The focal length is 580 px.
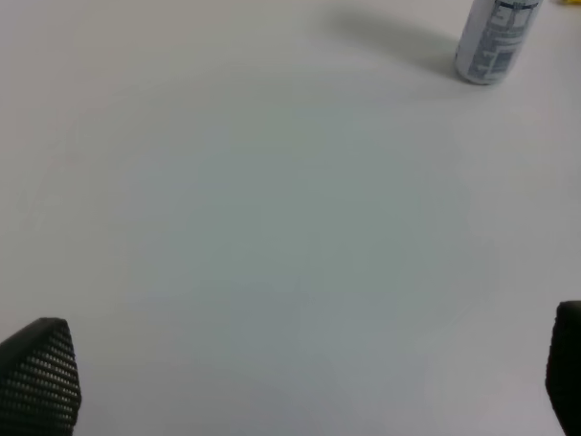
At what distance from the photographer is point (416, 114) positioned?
0.473 m

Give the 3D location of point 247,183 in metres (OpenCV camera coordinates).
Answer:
(-0.032, -0.025, 0.428)

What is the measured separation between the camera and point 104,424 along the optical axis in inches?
12.95

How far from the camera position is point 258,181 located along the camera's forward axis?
1.408 ft

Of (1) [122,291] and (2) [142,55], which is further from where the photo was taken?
(2) [142,55]

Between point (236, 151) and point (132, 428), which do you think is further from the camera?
point (236, 151)

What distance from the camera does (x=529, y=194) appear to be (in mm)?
429

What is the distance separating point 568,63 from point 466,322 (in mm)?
280

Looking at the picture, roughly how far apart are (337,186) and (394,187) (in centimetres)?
4.2

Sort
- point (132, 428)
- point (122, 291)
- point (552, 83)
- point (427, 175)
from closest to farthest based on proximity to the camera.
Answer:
point (132, 428) < point (122, 291) < point (427, 175) < point (552, 83)

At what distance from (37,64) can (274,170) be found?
0.734 feet

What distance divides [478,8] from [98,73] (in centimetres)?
30.9

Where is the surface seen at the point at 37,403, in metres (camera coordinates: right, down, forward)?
(-0.045, 0.033, 0.105)

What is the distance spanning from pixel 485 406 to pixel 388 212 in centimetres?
14.3

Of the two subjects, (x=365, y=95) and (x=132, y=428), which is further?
(x=365, y=95)

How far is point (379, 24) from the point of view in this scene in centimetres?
53.4

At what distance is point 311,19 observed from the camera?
1.752 ft

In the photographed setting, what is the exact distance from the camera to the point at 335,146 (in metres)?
0.451

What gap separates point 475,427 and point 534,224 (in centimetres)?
15.5

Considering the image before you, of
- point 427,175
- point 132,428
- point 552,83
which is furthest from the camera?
point 552,83

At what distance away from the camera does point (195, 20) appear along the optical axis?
0.528 m

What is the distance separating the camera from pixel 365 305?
0.373 meters

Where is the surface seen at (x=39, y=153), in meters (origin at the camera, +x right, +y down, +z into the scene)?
(-0.186, -0.048, 0.438)
